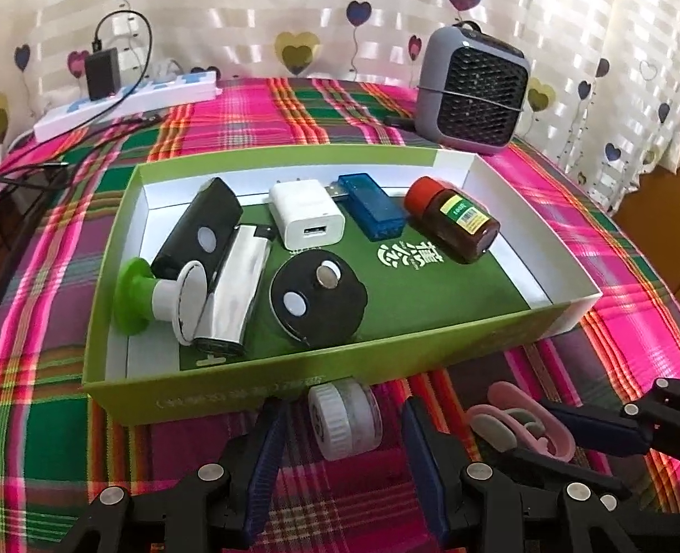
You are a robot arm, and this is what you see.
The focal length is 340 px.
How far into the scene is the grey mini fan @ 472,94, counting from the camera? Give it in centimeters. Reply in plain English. Roughly 28.1 cm.
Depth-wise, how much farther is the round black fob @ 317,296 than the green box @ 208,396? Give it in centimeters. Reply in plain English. About 3.3 cm further away.
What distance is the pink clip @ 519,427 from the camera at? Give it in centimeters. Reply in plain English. That's 10.9 cm.
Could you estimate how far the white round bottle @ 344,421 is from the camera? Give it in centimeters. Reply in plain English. 10.2 cm or so.
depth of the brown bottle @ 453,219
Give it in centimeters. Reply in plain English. Looks like 18.4 cm.
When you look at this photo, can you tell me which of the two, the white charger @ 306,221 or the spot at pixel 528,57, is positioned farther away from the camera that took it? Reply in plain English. The spot at pixel 528,57 lies farther out.
